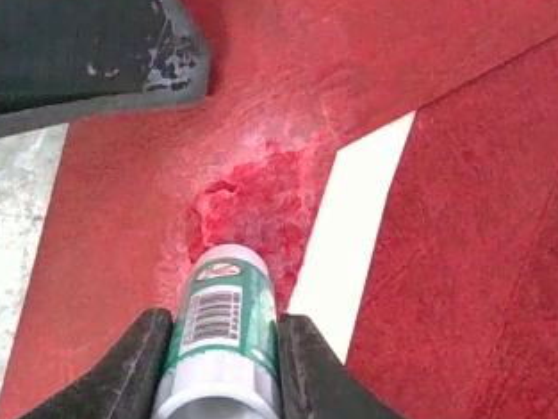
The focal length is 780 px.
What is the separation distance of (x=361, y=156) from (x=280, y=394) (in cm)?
7.6

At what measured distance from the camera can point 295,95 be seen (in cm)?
17.3

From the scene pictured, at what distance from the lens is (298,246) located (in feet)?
0.58

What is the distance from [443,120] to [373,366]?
5.9cm

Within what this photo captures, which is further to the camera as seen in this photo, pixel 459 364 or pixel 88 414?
pixel 459 364

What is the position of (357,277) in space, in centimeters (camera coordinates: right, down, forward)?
(1.8, 1.6, 17.9)

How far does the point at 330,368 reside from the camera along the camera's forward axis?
4.35 inches

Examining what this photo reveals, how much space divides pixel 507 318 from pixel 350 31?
7.5 centimetres

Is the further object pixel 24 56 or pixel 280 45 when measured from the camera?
pixel 280 45

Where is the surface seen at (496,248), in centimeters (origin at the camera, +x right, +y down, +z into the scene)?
(5.0, 0.9, 17.8)

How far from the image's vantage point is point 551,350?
0.587ft

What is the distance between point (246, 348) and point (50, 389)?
3.43 inches

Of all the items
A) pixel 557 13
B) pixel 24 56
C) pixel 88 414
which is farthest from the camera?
pixel 557 13

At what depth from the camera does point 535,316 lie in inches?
7.04

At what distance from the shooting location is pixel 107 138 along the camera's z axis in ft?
0.58

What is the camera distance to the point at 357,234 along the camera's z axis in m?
0.18

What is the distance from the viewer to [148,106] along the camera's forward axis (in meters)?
0.15
